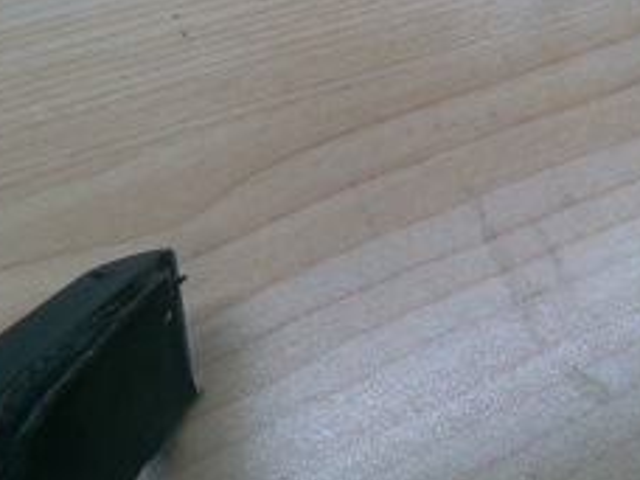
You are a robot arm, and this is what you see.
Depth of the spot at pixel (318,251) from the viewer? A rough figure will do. 11 cm.
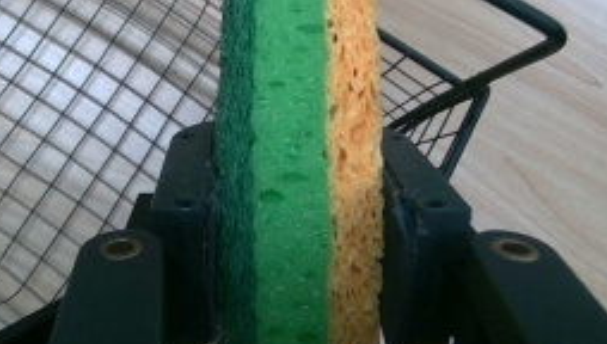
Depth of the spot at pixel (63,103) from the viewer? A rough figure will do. 21 cm.
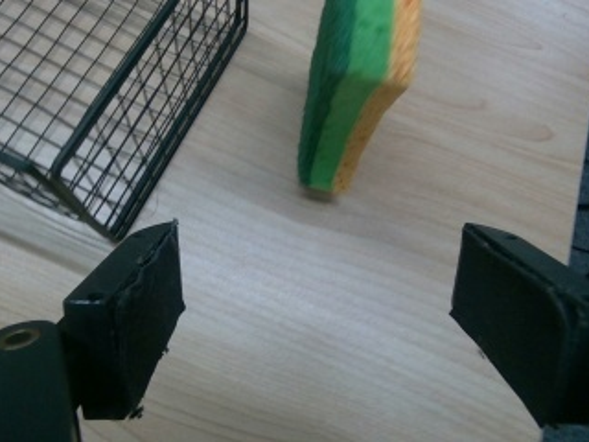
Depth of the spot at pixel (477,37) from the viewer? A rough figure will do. 26 cm.
